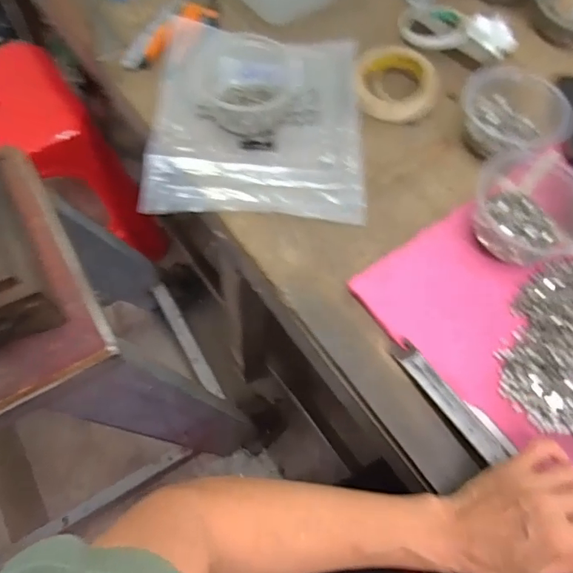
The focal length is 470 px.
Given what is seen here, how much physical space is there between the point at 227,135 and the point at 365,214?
18.6 centimetres

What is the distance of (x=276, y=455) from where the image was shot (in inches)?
42.30

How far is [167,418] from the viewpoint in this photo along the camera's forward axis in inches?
27.76

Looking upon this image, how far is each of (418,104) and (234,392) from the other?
794mm

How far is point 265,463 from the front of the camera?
3.504 feet

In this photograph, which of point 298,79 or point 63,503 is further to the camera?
point 63,503

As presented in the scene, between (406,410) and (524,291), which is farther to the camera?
(524,291)

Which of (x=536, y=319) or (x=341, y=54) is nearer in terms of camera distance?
(x=536, y=319)

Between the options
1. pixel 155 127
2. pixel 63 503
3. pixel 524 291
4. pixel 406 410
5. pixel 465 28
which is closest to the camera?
pixel 406 410

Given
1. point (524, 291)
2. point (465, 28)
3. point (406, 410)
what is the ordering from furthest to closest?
point (465, 28), point (524, 291), point (406, 410)

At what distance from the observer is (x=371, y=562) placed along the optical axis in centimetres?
35.4

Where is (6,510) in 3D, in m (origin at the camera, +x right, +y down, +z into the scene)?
(-0.567, 0.453, 0.965)

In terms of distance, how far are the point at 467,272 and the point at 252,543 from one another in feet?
1.05

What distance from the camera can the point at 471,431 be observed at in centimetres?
40.8

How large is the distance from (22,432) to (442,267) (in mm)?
936

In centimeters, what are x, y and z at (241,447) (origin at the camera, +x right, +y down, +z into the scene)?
(-10.0, 36.1, 106.4)

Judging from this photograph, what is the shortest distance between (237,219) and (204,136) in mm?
116

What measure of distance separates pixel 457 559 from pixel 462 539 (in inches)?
0.59

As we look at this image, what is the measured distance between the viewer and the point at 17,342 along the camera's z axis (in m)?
0.47

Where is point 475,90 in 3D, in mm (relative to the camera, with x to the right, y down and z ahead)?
(217, -226, 540)

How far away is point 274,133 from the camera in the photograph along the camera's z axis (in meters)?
0.55

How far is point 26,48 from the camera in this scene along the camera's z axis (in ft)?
2.89

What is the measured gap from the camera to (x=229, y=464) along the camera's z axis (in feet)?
3.46
